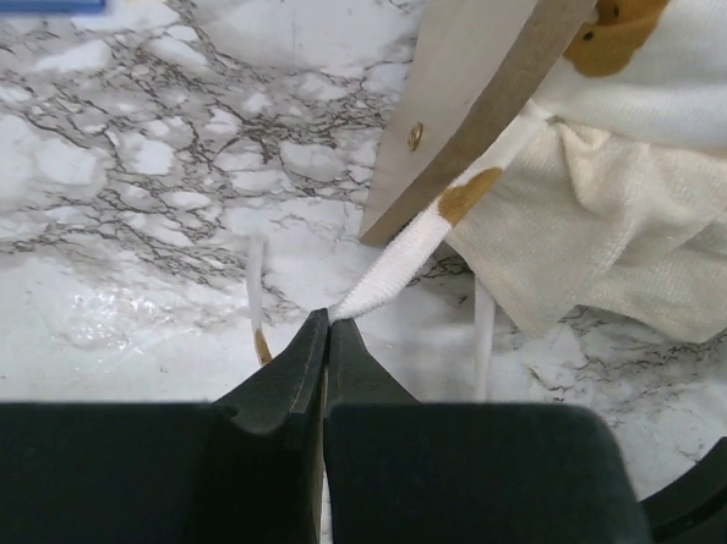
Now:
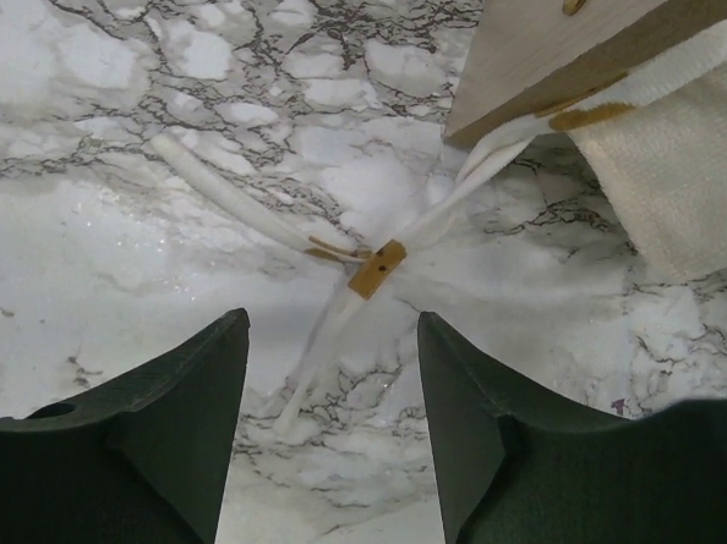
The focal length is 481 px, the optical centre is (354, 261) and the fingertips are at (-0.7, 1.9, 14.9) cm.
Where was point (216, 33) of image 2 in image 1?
[161, 141]
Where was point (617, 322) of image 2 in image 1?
[509, 356]
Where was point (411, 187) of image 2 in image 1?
[322, 252]
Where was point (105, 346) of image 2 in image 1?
[59, 396]
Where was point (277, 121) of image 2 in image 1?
[210, 204]
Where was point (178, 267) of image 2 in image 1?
[125, 324]
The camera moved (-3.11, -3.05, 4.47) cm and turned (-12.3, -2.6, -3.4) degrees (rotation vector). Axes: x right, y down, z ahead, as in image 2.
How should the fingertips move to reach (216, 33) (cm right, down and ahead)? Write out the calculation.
Match in image 1: (161, 141)
Lens distortion: small
Corrected for the turn = (161, 141) rotated by (12.3, 2.6, 3.4) degrees = (182, 15)
Disparity in x = 182 - 216 = -34 px
Pixels from centre = 182 - 354 = -172 px
Depth = (focal length * move right - pixels from centre * move ahead) / disparity = (481 * (-3.11) - (-172) * 4.47) / (-34) = (-1495.91 - (-768.84)) / (-34) = -727.07 / (-34) = 21.4 cm
Right of the camera = (x - centre x) * depth / focal length = (216 - 354) * 21.4 / 481 = -6.1 cm
Down from the camera = (y - centre y) * depth / focal length = (33 - 261) * 21.4 / 481 = -10.1 cm
Offset = (right, down, depth) - fingertips = (-6.1, -10.1, 21.4) - (-0.7, 1.9, 14.9) = (-5.4, -12.0, 6.5) cm
Would the fingertips close on that exact spot? no
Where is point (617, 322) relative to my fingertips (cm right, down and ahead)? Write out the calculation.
Match in image 1: (509, 356)
Lens distortion: small
Corrected for the turn = (509, 356) rotated by (12.3, 2.6, 3.4) degrees = (527, 262)
Disparity in x = 527 - 617 = -90 px
Pixels from centre = 527 - 354 = 173 px
Depth = (focal length * move right - pixels from centre * move ahead) / disparity = (481 * (-3.11) - 173 * 4.47) / (-90) = (-1495.91 - 773.31) / (-90) = -2269.22 / (-90) = 25.2 cm
Right of the camera = (x - centre x) * depth / focal length = (617 - 354) * 25.2 / 481 = 13.8 cm
Down from the camera = (y - centre y) * depth / focal length = (322 - 261) * 25.2 / 481 = 3.2 cm
Offset = (right, down, depth) - fingertips = (13.8, 3.2, 25.2) - (-0.7, 1.9, 14.9) = (14.5, 1.3, 10.3) cm
Would the fingertips close on that exact spot? no
